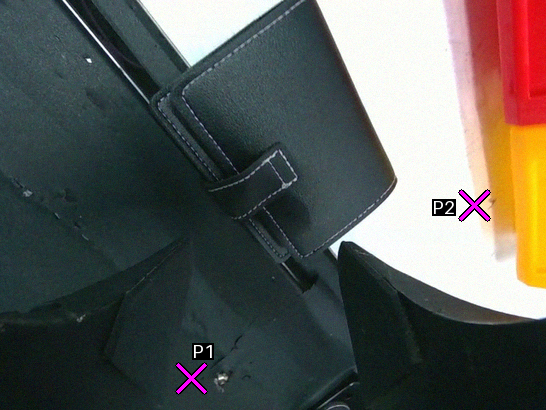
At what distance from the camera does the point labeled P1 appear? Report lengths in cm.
about 21.0 cm

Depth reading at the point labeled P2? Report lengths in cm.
about 22.3 cm

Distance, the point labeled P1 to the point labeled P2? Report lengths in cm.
about 21.6 cm

